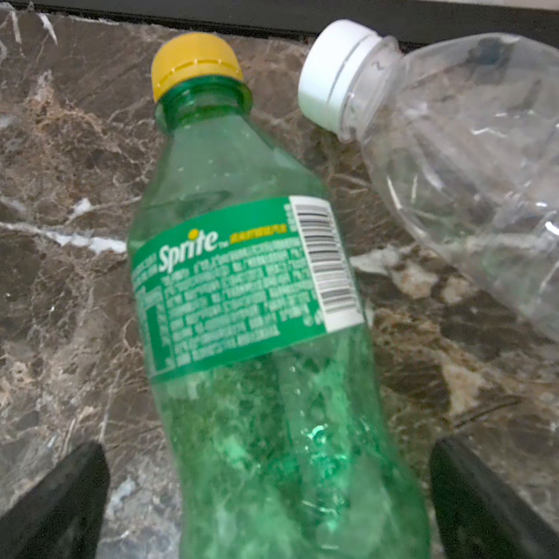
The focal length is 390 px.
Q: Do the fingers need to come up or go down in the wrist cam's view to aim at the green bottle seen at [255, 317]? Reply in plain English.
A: Move up in the image.
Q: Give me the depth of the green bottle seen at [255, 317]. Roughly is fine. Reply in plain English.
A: It's roughly 8 centimeters from the lens.
